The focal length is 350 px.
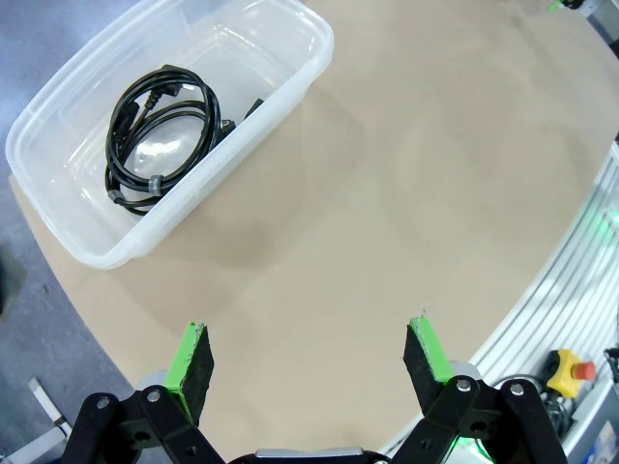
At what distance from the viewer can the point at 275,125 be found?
0.395 m

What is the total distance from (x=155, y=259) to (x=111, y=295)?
7.0cm

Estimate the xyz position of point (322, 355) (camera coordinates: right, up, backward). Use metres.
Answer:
(0.015, -0.132, -0.380)

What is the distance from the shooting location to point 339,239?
0.400 m

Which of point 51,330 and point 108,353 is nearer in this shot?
point 108,353

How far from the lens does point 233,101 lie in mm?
402

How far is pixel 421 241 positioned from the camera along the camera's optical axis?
1.351ft

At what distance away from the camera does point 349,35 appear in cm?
44.3

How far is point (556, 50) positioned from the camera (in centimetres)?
50.8

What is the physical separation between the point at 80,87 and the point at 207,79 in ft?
0.527

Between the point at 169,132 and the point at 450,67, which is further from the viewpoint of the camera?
the point at 450,67

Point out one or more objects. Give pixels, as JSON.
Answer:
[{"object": "clear plastic bin", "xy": [319, 38]}]

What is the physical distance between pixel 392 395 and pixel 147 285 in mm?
313

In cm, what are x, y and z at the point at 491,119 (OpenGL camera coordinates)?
(27.2, 17.6, -45.3)

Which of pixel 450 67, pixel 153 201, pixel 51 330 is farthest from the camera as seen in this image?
pixel 51 330

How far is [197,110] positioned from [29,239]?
52.56 inches

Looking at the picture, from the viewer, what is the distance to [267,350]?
37.3 centimetres

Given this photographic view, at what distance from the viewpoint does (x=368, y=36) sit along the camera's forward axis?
1.466ft
